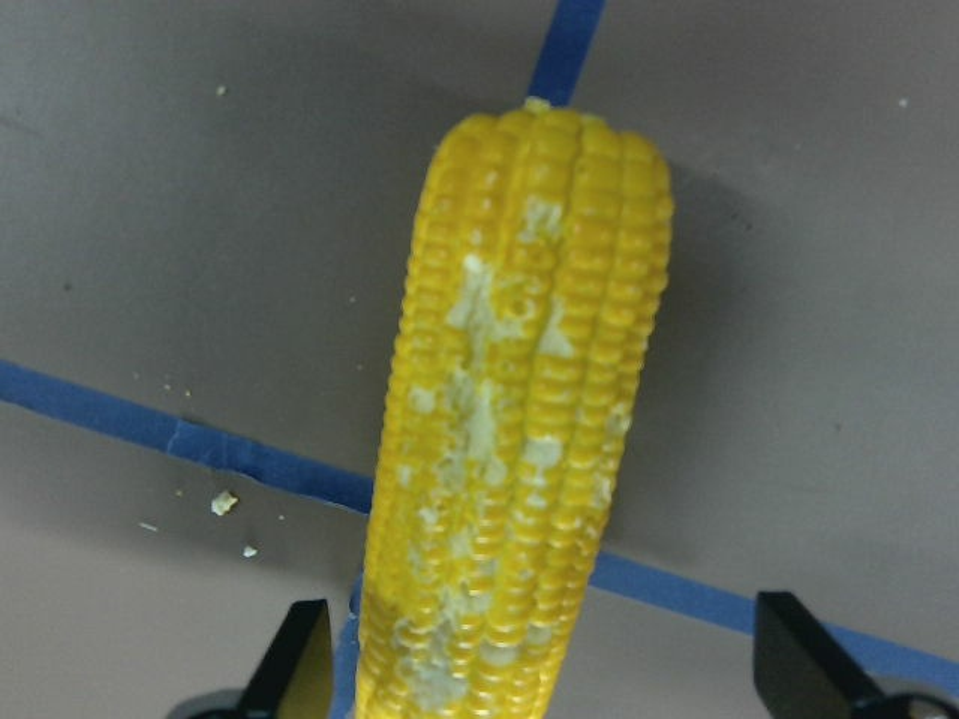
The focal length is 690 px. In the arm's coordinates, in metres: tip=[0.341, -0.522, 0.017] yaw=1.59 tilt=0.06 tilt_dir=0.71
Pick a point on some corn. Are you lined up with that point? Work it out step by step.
Corn: at (537, 273)
Going straight down, the gripper lands at: (537, 611)
Offset right in the picture ~ -0.003 m
Offset up in the picture ~ 0.078 m
Picture right, in the arm's axes = (cos(yaw), sin(yaw)) = (cos(1.59), sin(1.59)) = (-0.019, 1.000)
Picture up, in the arm's axes = (-sin(yaw), cos(yaw)) = (-1.000, -0.019)
Move = offset right * picture right + offset up * picture up = -0.003 * (-0.019, 1.000) + 0.078 * (-1.000, -0.019) = (-0.078, -0.004) m
Goal = tip + move = (0.341, -0.522) + (-0.078, -0.004) = (0.263, -0.526) m
Distance to move = sqrt((-0.078)**2 + (-0.004)**2) = 0.078 m
Lined up (within 0.02 m)? 0.078 >= 0.02, so no
